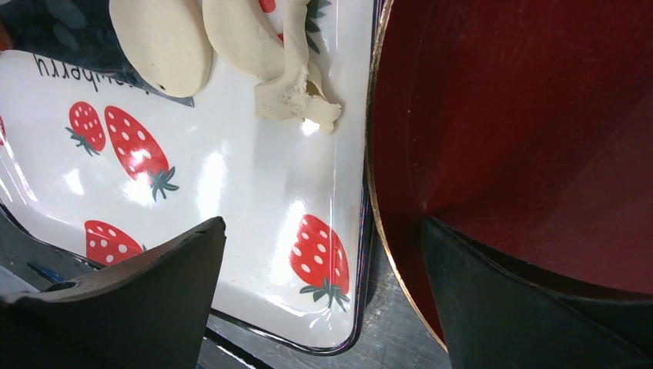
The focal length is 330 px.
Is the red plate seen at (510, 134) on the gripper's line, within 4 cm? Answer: No.
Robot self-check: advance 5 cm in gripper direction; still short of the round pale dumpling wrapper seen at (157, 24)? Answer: Yes.
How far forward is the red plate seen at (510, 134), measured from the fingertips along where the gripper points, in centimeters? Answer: About 1.1 cm.
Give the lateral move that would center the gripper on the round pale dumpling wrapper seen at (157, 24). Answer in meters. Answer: Left 0.079 m.
